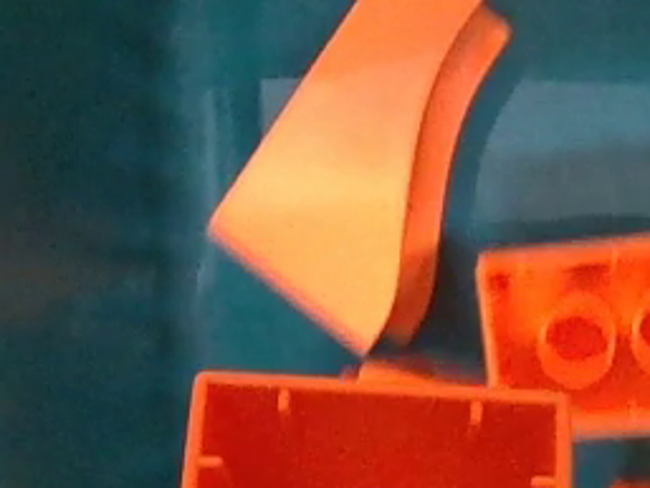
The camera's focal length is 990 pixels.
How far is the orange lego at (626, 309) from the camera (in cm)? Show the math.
True span ≈ 3.3 cm
Edge pixels: (619, 239), (639, 432)
Apparent span = √((639 − 619)² + (432 − 239)²) = 194 px
Distance from the camera = focal length × true span / apparent span = 990 × 3.3 / 194 = 16.8 cm
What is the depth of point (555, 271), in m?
0.174
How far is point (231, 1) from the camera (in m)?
0.217
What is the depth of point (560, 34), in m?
0.197
